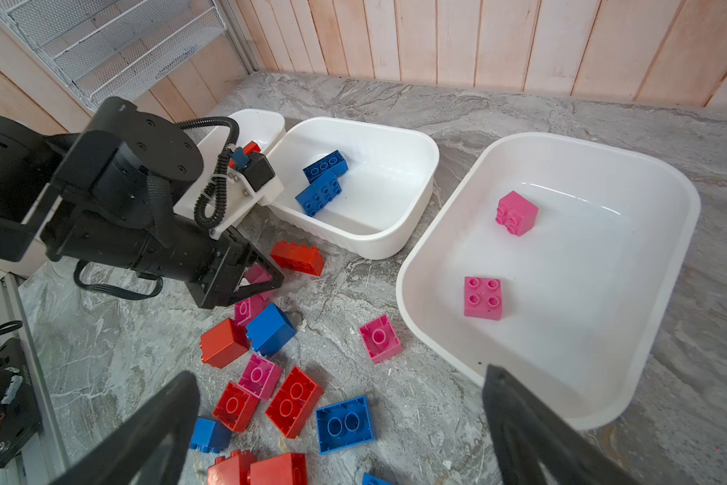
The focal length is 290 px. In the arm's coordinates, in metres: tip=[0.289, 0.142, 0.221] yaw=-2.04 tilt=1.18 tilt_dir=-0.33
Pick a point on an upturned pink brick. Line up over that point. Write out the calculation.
Upturned pink brick: pixel (380, 339)
Spot straight below the gripper: (406, 441)
Gap right in the picture ≈ -0.012 m
Gap up in the picture ≈ 0.077 m
Picture right, in the arm's axes = (cos(yaw), sin(yaw)) = (cos(-2.04), sin(-2.04)) = (-0.452, -0.892)
Picture up, in the arm's axes = (-sin(yaw), cos(yaw)) = (0.892, -0.452)
Move = gap right × picture right + gap up × picture up = -0.012 × (-0.452, -0.892) + 0.077 × (0.892, -0.452) = (0.074, -0.024) m
New position = tip + move = (0.289, 0.142) + (0.074, -0.024) = (0.363, 0.118) m
Length of the move = √(0.074² + (-0.024)²) = 0.078 m
Already lined up (within 0.02 m)? 0.078 ≥ 0.02, so no
